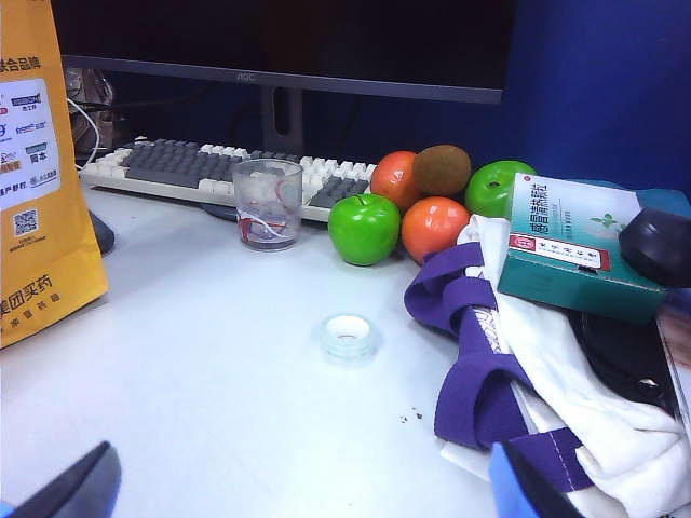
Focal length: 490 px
Q1. Distance of pixel column 444, row 283 from the lens? Answer in centimetres. Answer in JSON.
A1. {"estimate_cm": 42.8}

Q2. I need the actual distance from pixel column 129, row 284 to pixel column 28, row 228, not the on-screen one. Answer in centimetres. Answer in JSON.
A2. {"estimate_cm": 12.9}

Q3. I'm trying to tell which is farther from the camera, pixel column 38, row 302 or pixel column 192, row 414. Answer in JSON.
A3. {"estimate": "pixel column 38, row 302"}

Q4. Need depth of pixel column 5, row 63 from the camera. Answer in centimetres. Answer in JSON.
A4. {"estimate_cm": 32.8}

Q5. So how far is pixel column 38, row 302 from pixel column 192, row 414? Answer in centimetres. Answer in JSON.
A5. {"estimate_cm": 17.7}

